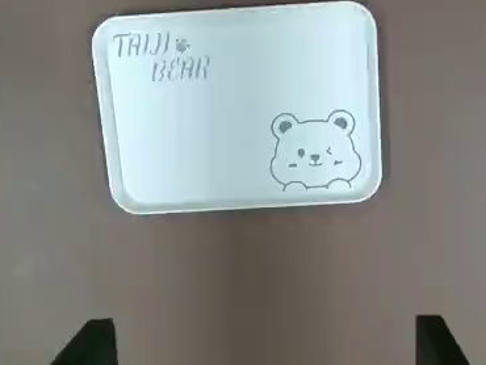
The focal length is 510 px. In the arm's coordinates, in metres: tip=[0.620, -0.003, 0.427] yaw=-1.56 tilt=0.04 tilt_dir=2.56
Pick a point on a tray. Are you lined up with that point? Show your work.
Tray: at (235, 107)
Where the gripper would land: (301, 133)
Gap right in the image ≈ -0.072 m
Gap up in the image ≈ 0.031 m
Image right, in the arm's axes = (cos(yaw), sin(yaw)) = (cos(-1.56), sin(-1.56)) = (0.011, -1.000)
Image up, in the arm's axes = (-sin(yaw), cos(yaw)) = (1.000, 0.011)
Move = gap right · image right + gap up · image up = -0.072 · (0.011, -1.000) + 0.031 · (1.000, 0.011) = (0.030, 0.072) m
Goal = tip + move = (0.620, -0.003) + (0.030, 0.072) = (0.650, 0.069) m
Length of the move = √(0.030² + 0.072²) = 0.078 m
Lined up (within 0.02 m)? 0.078 ≥ 0.02, so no
